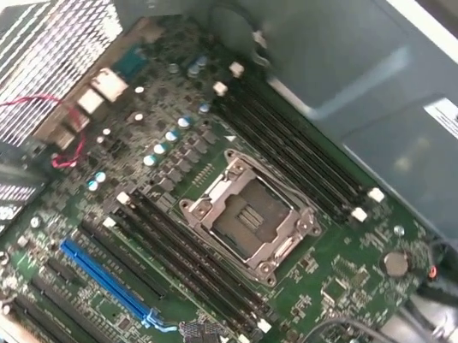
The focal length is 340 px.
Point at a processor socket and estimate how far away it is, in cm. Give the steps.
Pixel: (254, 217)
Endpoints: (213, 182), (291, 251)
Size in the image = √((291 - 213)² + (251 - 182)²) = 104 px
Real size ≈ 8.4 cm
Depth = focal length · real size / size in the image = 340 · 8.4 / 104 = 27.5 cm
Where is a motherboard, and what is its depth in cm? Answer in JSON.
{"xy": [205, 207], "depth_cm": 27.1}
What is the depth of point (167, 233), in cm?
27.6
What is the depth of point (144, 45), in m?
0.274
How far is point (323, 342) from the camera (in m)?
0.277
